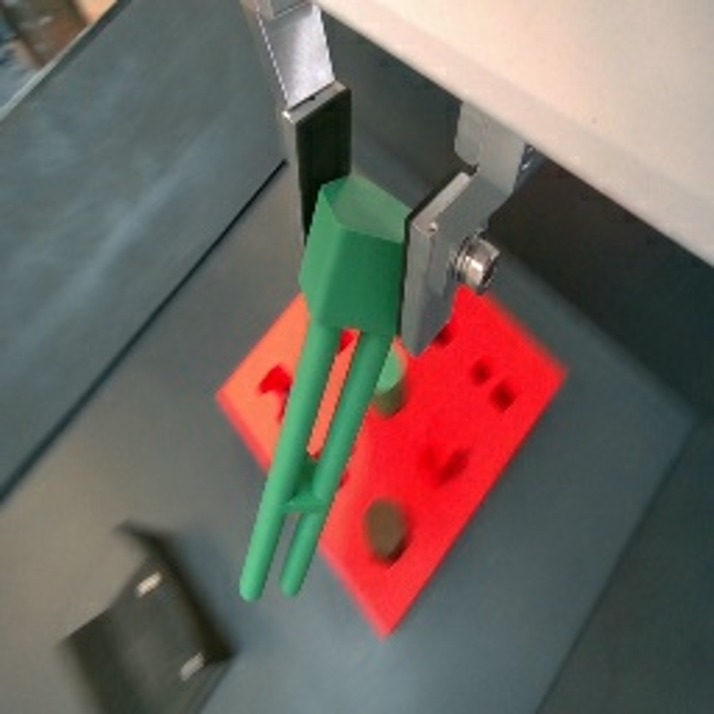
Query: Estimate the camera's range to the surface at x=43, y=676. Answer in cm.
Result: 42.5 cm.
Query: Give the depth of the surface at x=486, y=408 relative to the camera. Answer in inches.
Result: 15.2 in.
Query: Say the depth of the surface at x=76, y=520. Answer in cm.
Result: 46.7 cm.
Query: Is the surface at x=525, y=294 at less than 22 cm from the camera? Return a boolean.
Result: False
